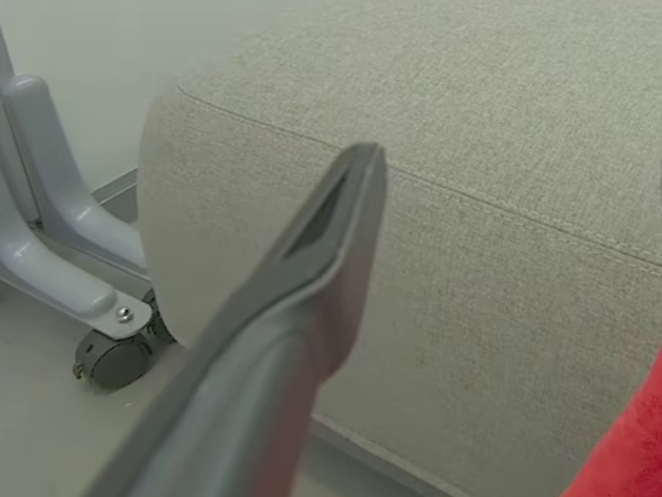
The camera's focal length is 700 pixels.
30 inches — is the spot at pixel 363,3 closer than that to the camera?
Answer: Yes.
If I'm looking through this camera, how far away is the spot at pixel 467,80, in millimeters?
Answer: 428 millimeters.
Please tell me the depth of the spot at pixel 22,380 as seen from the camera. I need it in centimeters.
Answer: 75.3 centimeters.
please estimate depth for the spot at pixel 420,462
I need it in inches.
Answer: 19.2 inches.
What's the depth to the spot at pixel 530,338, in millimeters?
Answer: 363 millimeters.
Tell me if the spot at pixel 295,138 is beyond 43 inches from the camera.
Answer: No.
